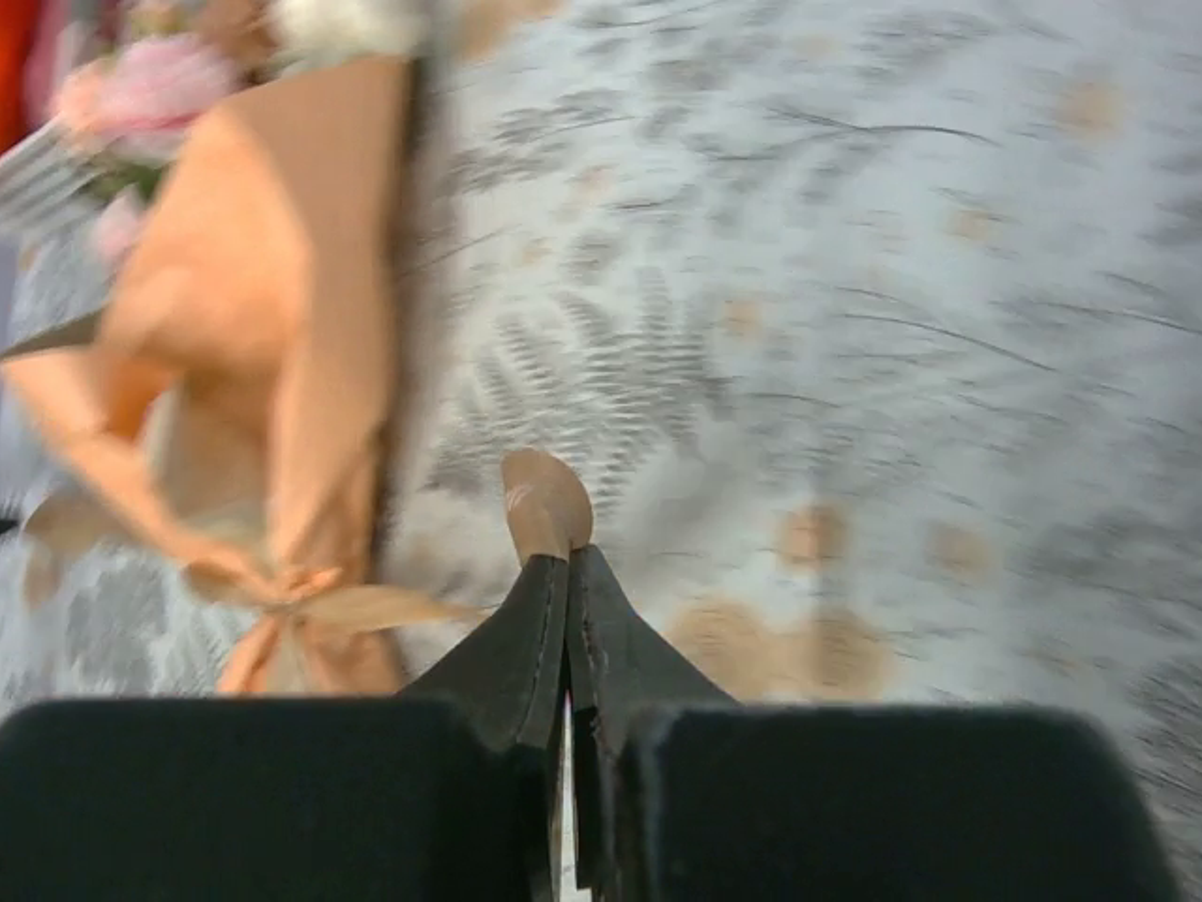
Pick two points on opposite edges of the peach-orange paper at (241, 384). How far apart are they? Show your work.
Actual span ≈ 15.3 cm
Edges: (24, 402), (395, 373)
Span in pixels = √((395 − 24)² + (402 − 373)²) = 372 px
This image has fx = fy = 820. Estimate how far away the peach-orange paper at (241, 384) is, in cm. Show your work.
Distance from the camera = focal length × actual span ÷ span in pixels = 820 × 15.3 ÷ 372 = 33.7 cm
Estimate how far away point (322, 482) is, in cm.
34.4
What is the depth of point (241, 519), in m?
0.35
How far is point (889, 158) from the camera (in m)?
0.26
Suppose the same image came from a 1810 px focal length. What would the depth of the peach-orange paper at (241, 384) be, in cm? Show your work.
Distance from the camera = focal length × actual span ÷ span in pixels = 1810 × 15.3 ÷ 372 = 74.4 cm
